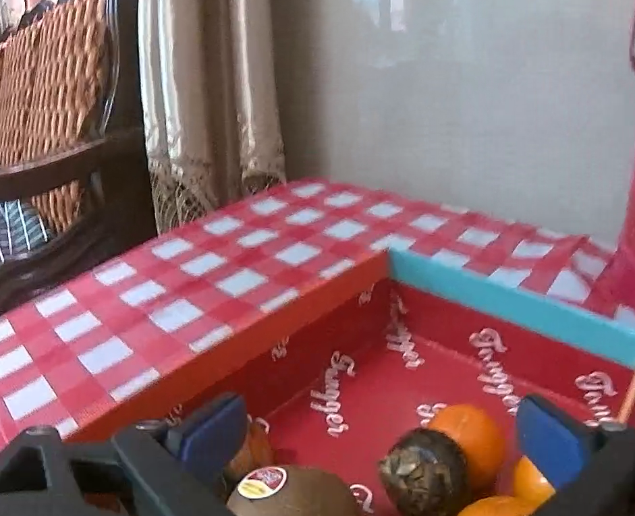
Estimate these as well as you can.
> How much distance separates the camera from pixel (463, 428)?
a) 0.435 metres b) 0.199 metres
b
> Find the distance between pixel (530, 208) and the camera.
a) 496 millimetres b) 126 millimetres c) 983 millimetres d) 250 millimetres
a
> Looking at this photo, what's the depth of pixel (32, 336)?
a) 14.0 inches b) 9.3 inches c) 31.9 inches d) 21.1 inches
a
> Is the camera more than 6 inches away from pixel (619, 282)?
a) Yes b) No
a
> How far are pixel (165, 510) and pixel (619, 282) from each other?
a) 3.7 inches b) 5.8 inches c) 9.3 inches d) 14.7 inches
d
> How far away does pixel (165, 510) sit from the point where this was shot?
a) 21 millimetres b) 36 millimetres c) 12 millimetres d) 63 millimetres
d
